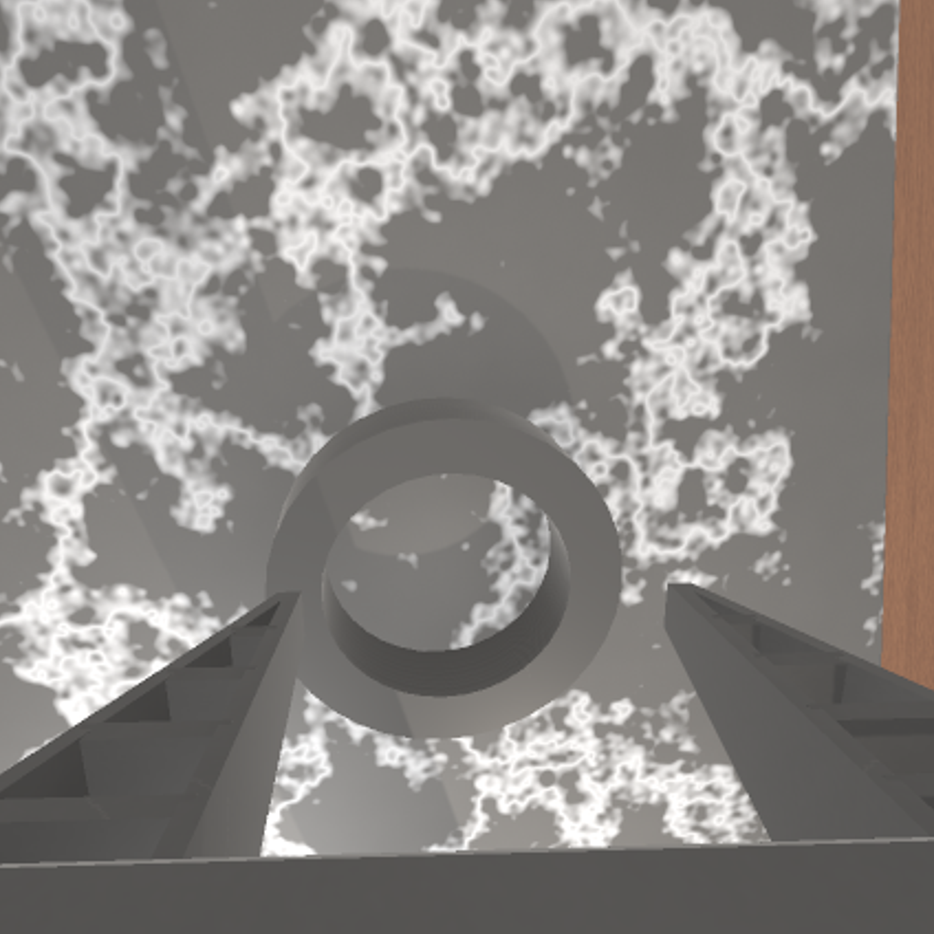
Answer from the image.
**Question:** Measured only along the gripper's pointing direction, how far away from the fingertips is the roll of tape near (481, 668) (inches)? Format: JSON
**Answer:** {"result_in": 4.1}

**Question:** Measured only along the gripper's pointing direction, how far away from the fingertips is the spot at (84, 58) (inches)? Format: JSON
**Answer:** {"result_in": 4.2}

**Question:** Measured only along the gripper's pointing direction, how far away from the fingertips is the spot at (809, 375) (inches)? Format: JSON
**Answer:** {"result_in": 4.8}

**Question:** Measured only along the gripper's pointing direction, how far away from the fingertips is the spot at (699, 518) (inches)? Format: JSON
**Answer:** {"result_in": 4.8}

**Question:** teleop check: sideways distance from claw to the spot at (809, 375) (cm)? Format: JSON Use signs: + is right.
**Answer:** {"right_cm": 11.9}

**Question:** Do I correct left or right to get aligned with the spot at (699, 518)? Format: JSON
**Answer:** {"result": "right"}

